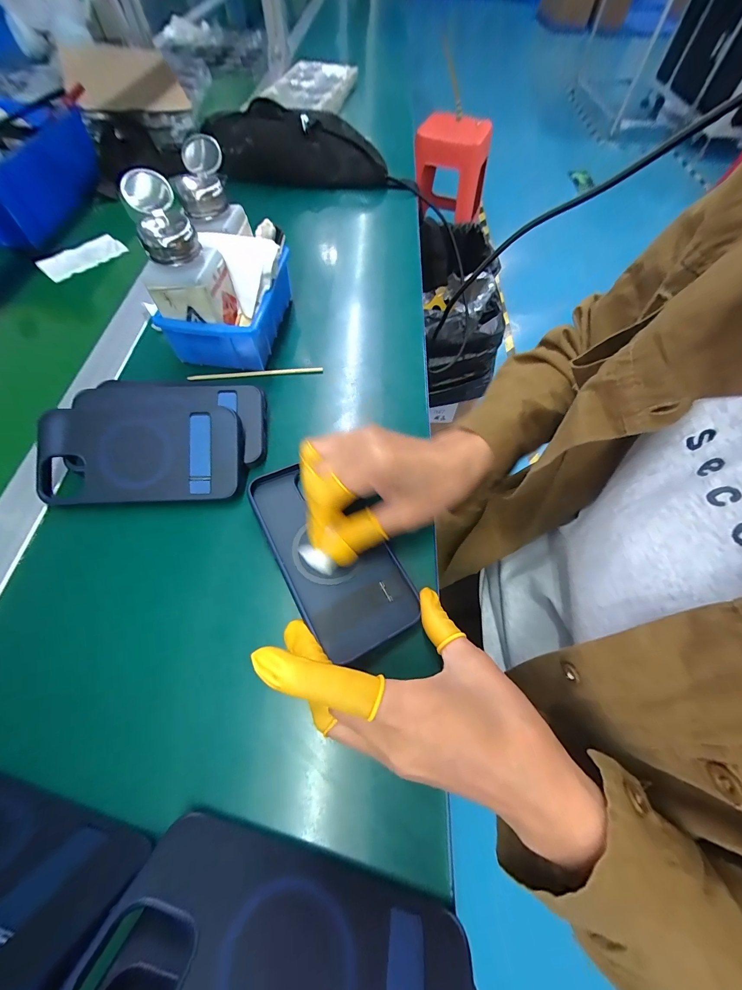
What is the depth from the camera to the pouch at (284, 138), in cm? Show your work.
Edge pixels: (201, 132), (378, 151)
Physical size parallel to the image plane: about 27.6 cm
Size in pixels = sqrt((378 - 201)^2 + (151 - 132)^2) = 178 px
Focal length: about 340 px
Depth = focal length * physical size / size in pixels = 340 * 27.6 / 178 = 52.7 cm
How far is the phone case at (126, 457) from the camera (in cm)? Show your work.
Edge pixels: (36, 456), (241, 456)
Physical size parallel to the image plane: about 15.9 cm
Size in pixels = 241 - 36 = 205 px
Depth = focal length * physical size / size in pixels = 340 * 15.9 / 205 = 26.4 cm
